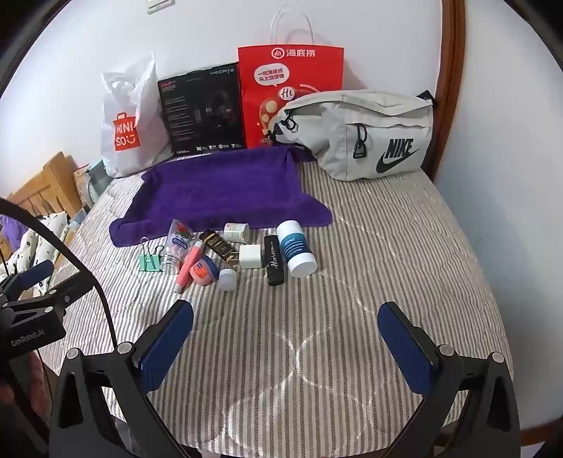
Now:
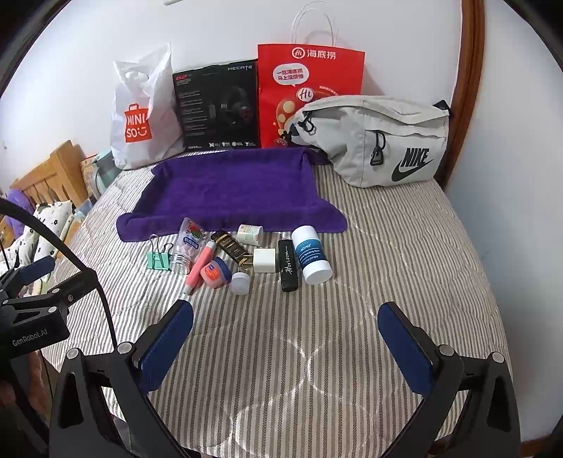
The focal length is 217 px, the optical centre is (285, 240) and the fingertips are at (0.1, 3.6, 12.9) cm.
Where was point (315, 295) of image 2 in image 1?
[301, 287]
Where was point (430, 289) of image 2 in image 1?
[419, 277]
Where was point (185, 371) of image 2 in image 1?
[178, 368]
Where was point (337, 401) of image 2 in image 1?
[328, 392]
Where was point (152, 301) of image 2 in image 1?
[145, 302]
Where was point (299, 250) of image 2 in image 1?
[284, 244]
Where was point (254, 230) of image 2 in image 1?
[240, 228]
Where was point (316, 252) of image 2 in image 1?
[299, 245]
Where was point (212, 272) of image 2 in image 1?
[200, 270]
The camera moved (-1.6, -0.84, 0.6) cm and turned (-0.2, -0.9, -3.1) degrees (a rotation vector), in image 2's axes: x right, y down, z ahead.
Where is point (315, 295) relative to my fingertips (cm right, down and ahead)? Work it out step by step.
Same point in image 1: (301, 287)
Lens distortion: small
Without the rotation = (301, 287) rotated by (0.2, 0.9, 3.1) degrees = (302, 287)
Disparity in x = 302 - 315 = -13 px
Pixels from centre = 302 - 285 = 17 px
Depth = (focal length × move right - pixels from centre × move ahead) / disparity = (217 × (-1.6) - 17 × 0.6) / (-13) = (-347.2 - 10.2) / (-13) = -357.4 / (-13) = 27.5 cm
Right of the camera ≈ 3.8 cm
Down from the camera ≈ 7.2 cm
From the fingertips = (right, down, depth) - fingertips = (3.8, 7.2, 27.5) - (0.1, 3.6, 12.9) = (3.7, 3.6, 14.6) cm
Between the fingers? no
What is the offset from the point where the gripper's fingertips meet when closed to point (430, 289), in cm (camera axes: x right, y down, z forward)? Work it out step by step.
Same point in image 1: (419, 277)
Lens distortion: too large to triangulate
Depth ≈ 26.7 cm
Right of the camera ≈ 21.7 cm
Down from the camera ≈ 7.4 cm
From the fingertips = (right, down, depth) - fingertips = (21.7, 7.4, 26.7) - (0.1, 3.6, 12.9) = (21.6, 3.8, 13.8) cm
Between the fingers? no
